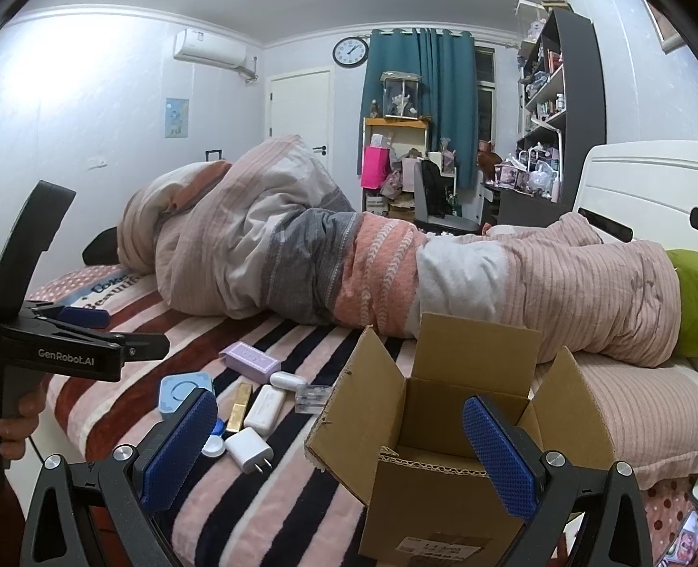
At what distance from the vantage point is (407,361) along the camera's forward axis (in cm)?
48.8

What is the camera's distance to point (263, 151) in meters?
0.56

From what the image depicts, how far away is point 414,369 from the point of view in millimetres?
285

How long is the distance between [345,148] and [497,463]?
11.274 feet

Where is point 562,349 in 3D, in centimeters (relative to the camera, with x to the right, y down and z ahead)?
(19.9, 5.6, 21.4)

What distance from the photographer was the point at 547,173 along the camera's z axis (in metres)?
1.31

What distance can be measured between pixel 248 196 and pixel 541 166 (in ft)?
5.54

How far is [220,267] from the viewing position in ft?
1.61

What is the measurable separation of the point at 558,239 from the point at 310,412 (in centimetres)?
65.8

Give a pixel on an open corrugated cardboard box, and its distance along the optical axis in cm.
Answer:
(438,484), 11.1 cm

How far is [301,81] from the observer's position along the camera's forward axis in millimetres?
2936

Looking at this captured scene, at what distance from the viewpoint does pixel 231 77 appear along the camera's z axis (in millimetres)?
2577

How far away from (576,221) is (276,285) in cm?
72.6

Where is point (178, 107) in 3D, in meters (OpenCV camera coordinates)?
(-1.615, -1.758, 2.112)

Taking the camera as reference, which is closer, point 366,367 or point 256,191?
point 366,367

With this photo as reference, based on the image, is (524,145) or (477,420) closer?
(477,420)

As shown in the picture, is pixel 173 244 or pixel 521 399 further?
pixel 173 244

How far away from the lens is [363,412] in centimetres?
20.0
